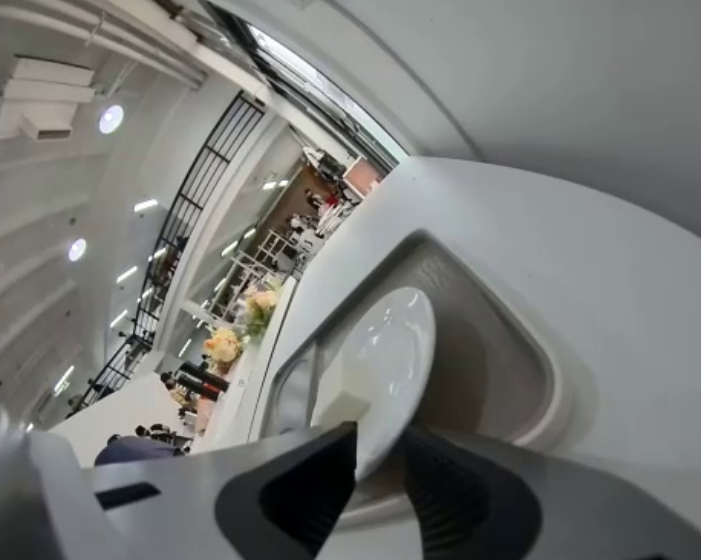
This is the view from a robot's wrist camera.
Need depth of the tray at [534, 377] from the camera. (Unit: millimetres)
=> ~84 mm
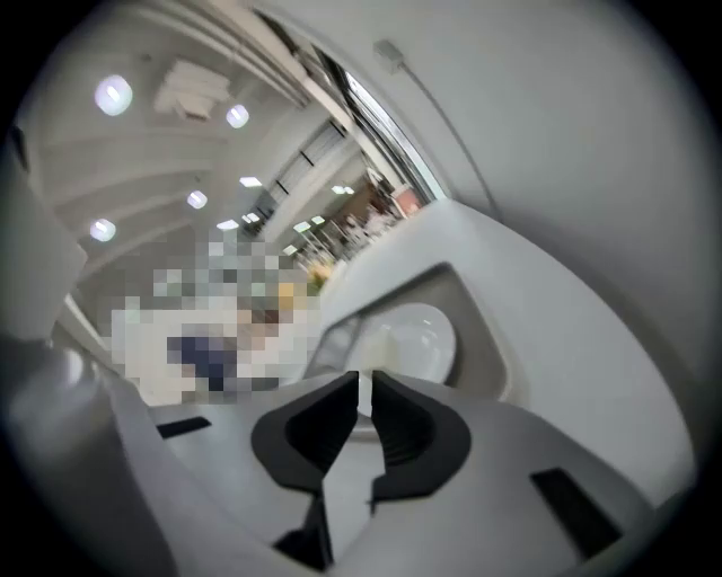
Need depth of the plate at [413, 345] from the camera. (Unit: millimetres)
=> ~202 mm
